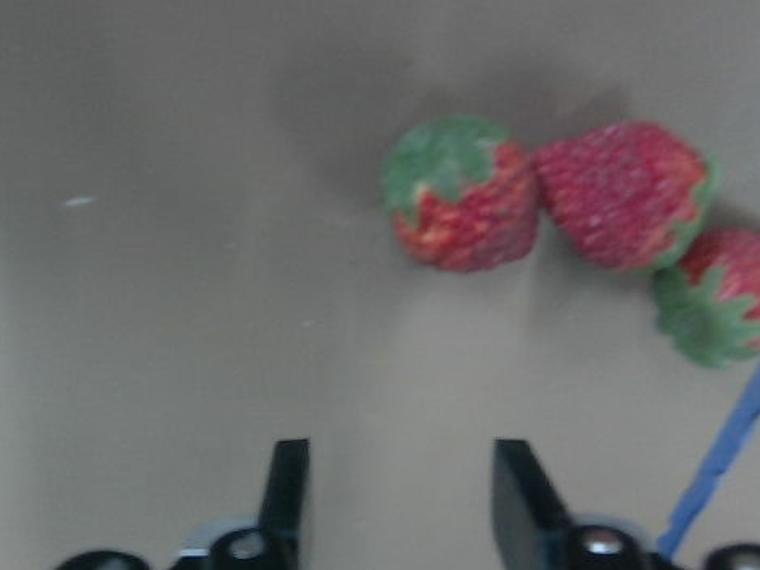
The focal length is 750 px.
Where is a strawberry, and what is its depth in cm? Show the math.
Location: (459, 184)
Endpoints: (449, 117), (472, 269)
Size in pixels = √((472 - 449)² + (269 - 117)²) = 154 px
Actual size ≈ 3.1 cm
Distance from the camera = focal length × actual size / size in pixels = 750 × 3.1 / 154 = 15.1 cm
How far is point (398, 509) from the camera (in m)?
0.24
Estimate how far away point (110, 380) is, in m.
0.20
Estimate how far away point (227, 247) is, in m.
0.18
